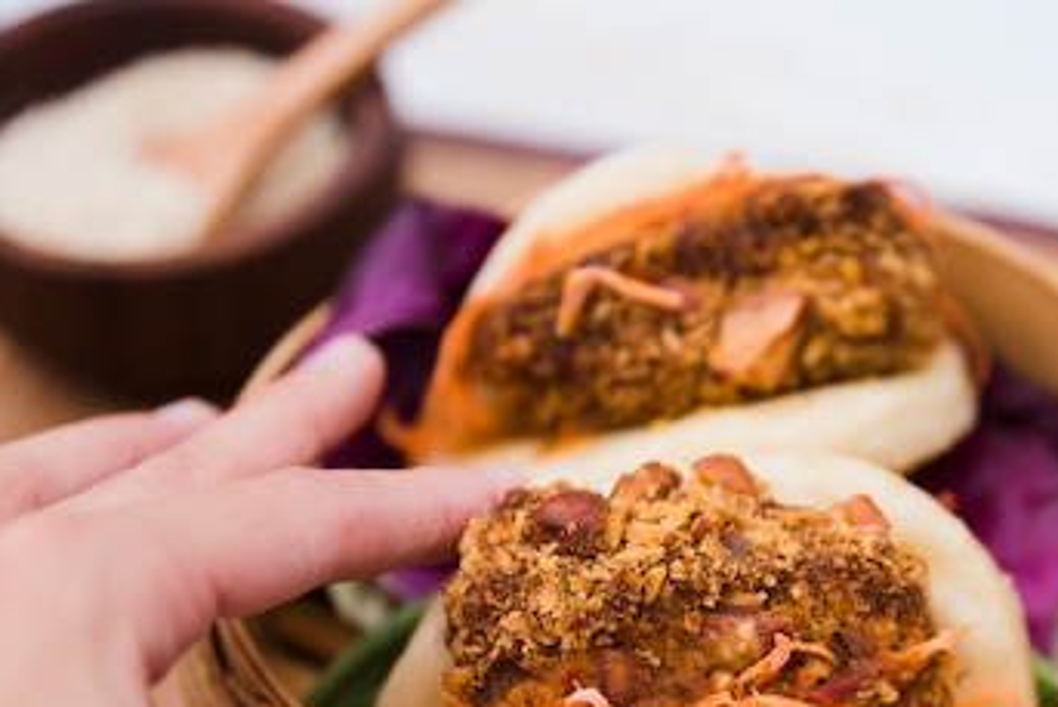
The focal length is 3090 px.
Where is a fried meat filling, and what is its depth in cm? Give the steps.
Position in the image: (689, 606)
Opposite edges: (448, 606), (929, 612)
Span in the image = √((929 - 448)² + (612 - 606)²) = 481 px
True span ≈ 7.4 cm
Depth = focal length · true span / span in the image = 3090 · 7.4 / 481 = 47.5 cm
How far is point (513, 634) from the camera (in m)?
0.473
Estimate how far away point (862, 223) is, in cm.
53.7
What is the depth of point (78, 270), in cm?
62.1
